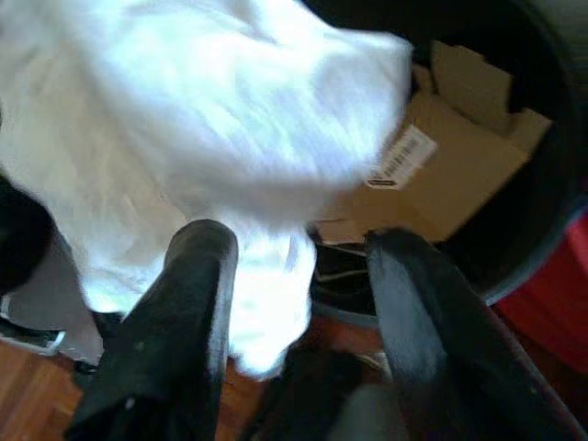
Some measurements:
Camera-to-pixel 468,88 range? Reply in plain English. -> Relative to the camera, pixel 468,88 sits at a depth of 14 inches.
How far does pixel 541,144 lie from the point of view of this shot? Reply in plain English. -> Pixel 541,144 has a depth from the camera of 12 inches.
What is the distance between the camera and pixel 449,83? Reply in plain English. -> The distance between the camera and pixel 449,83 comes out to 15 inches.
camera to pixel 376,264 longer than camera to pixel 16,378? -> No.
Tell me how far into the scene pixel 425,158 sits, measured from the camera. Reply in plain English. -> Seen from the camera, pixel 425,158 lies at a depth of 15 inches.
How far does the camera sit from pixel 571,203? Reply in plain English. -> Judging by eye, pixel 571,203 is 10 inches from the camera.
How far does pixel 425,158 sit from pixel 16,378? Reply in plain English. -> The actual distance between pixel 16,378 and pixel 425,158 is close to 29 inches.
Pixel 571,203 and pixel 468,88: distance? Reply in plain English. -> The distance from pixel 571,203 to pixel 468,88 is 6 inches.
